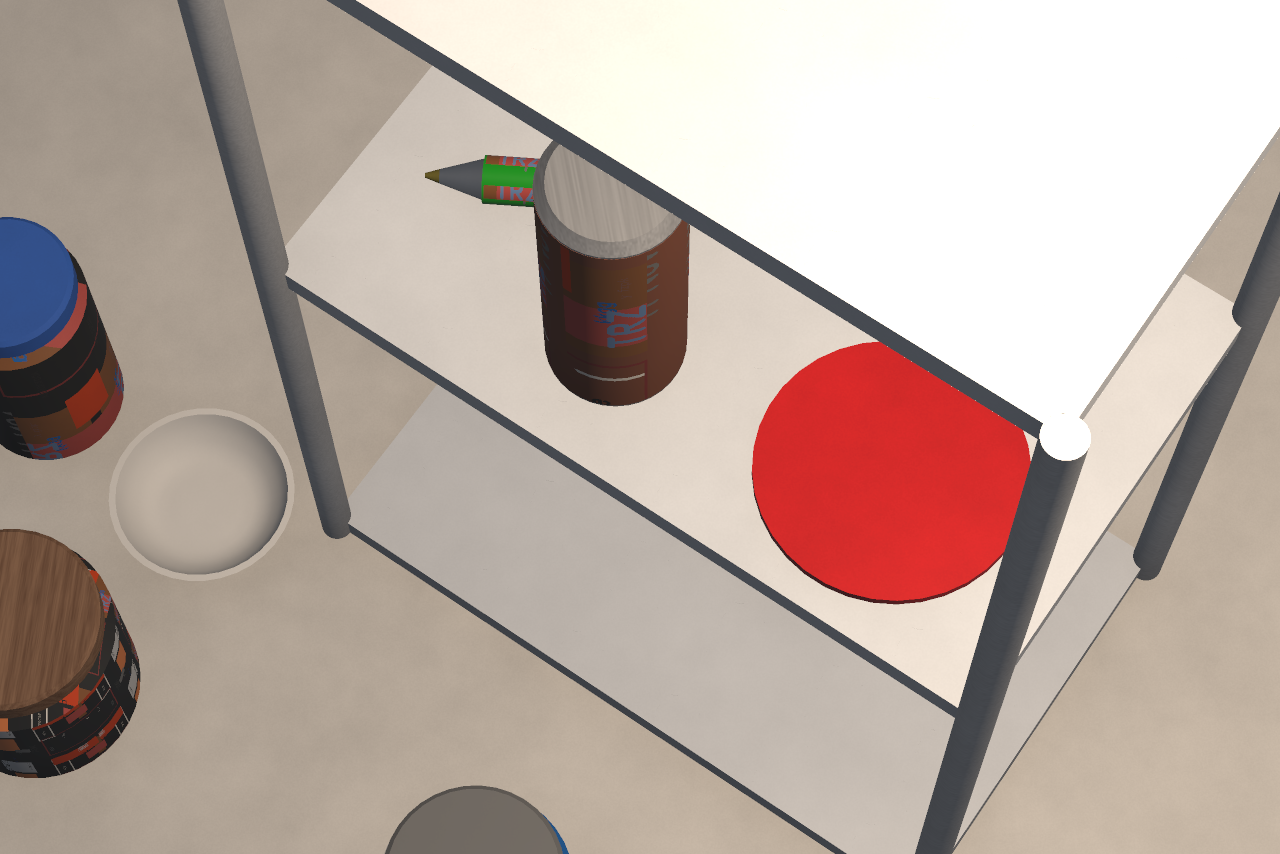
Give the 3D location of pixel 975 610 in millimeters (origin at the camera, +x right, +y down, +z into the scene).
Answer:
(121, 66, 1131)

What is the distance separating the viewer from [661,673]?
1.398 metres

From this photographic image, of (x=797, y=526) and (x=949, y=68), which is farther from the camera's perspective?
(x=797, y=526)

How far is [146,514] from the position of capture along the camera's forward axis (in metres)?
1.435

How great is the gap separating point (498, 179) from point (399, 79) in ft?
1.192

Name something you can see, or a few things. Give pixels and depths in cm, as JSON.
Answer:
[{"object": "bowl", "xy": [201, 494], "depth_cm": 144.1}]

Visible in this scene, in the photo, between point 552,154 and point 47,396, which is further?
point 47,396

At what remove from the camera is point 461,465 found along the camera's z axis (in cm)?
143.7

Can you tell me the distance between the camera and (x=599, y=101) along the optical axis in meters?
0.913

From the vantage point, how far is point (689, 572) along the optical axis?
4.648 ft

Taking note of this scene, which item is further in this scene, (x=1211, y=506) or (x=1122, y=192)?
(x=1211, y=506)

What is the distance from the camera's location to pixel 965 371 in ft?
2.886

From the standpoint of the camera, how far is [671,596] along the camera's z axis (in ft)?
4.633

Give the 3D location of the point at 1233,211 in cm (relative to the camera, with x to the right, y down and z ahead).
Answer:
(28.4, -10.3, 149.9)

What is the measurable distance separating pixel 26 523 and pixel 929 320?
66.7cm

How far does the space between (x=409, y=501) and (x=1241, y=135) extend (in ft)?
1.982

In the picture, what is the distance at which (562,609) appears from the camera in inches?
55.51

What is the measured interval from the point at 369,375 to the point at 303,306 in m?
0.048
